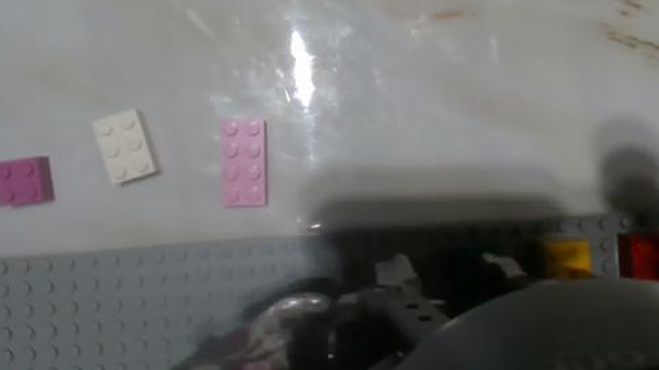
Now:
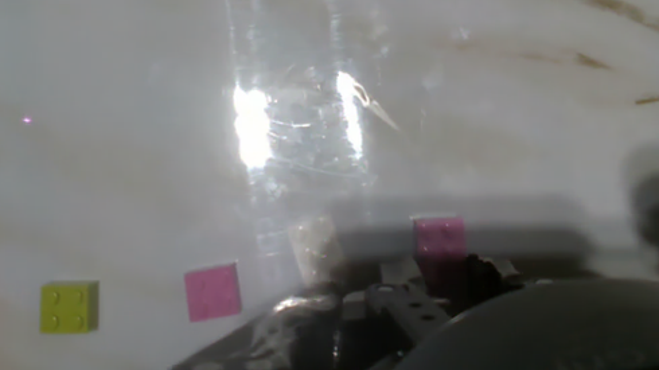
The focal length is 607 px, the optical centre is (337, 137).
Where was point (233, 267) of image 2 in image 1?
[44, 160]
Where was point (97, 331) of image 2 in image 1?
out of view
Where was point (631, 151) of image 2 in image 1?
[427, 62]
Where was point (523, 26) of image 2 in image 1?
out of view
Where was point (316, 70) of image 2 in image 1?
out of view
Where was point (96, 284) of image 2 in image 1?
out of view
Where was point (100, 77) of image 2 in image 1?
out of view
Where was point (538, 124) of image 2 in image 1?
[343, 34]
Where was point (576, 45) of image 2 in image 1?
out of view
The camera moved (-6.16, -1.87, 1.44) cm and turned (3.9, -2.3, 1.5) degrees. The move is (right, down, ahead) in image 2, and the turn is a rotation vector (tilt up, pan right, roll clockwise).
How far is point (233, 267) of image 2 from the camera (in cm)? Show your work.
Match in image 1: (44, 160)
Lens distortion: small
Without the rotation = (44, 160) rotated by (-3.9, 2.3, -1.5) degrees = (73, 208)
Parallax in x = 73 − 233 = -160 px
Pixels from centre = 73 − 337 = -264 px
Depth = (focal length × move right − pixels from centre × move ahead) ÷ parallax = (607 × (-6.16) − (-264) × 1.44) ÷ (-160) = (-3739.12 − (-380.16)) ÷ (-160) = -3358.96 ÷ (-160) = 21.0 cm
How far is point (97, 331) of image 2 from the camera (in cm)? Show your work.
Match in image 1: out of view, so can't triangulate
Estimated depth ≈ 21.2 cm
